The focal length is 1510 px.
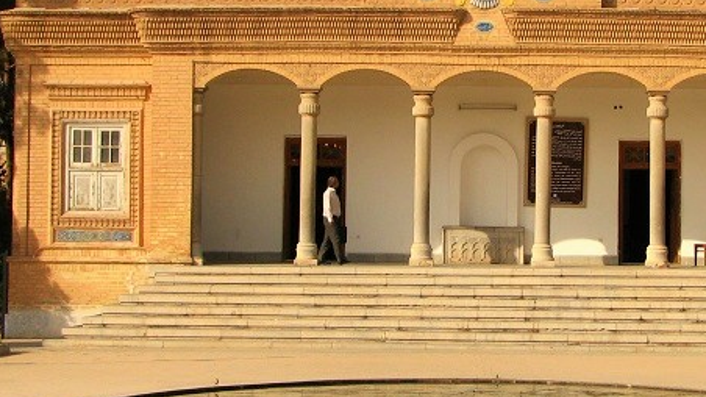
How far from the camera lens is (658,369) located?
18258 millimetres

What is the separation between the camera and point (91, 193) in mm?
26088

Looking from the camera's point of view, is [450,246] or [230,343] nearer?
[230,343]

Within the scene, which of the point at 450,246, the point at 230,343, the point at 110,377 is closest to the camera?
the point at 110,377

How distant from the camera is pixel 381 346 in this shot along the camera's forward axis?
22110mm

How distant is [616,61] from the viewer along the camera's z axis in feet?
83.2

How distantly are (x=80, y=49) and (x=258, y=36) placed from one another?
10.2 ft

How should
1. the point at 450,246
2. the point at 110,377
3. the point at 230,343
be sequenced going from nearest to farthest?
1. the point at 110,377
2. the point at 230,343
3. the point at 450,246

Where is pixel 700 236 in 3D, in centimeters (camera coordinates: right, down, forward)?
(638, 70, 2731)

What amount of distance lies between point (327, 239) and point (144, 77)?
422cm

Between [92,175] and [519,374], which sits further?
[92,175]

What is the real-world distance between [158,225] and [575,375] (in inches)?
401

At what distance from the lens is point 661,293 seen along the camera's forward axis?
76.7 feet

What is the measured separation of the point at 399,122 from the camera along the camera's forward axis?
2809cm

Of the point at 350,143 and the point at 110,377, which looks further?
the point at 350,143

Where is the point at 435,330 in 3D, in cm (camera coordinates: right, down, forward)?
(123, 198, 2257)

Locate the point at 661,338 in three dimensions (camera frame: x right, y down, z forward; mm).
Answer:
(4567, 2071, 22055)

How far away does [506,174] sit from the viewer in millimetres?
27837

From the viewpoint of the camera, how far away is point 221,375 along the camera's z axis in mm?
16968

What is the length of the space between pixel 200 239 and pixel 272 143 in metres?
3.04

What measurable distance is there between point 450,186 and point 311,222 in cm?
348

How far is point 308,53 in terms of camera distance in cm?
2574

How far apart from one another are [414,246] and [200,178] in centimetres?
383
